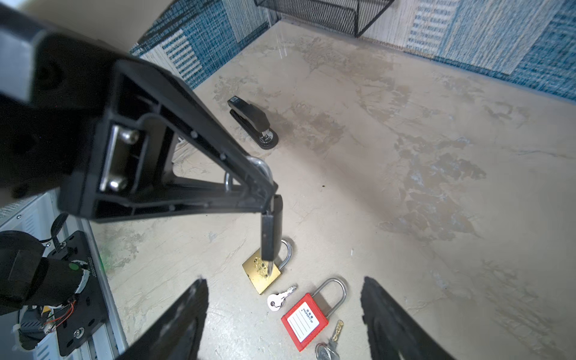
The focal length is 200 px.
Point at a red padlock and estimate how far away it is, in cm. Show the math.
Location: (304, 320)
Edge pixels: (290, 335), (344, 283)
Size in the image = sqrt((344 - 290)**2 + (335 - 283)**2) = 75 px
Actual size ~ 8.9 cm
Distance from the camera = focal length * actual size / size in the image = 200 * 8.9 / 75 = 23.7 cm
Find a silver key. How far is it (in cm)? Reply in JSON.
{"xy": [274, 300], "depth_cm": 27.6}
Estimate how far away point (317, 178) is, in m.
0.351
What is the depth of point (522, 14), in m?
0.321
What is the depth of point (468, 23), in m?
0.371
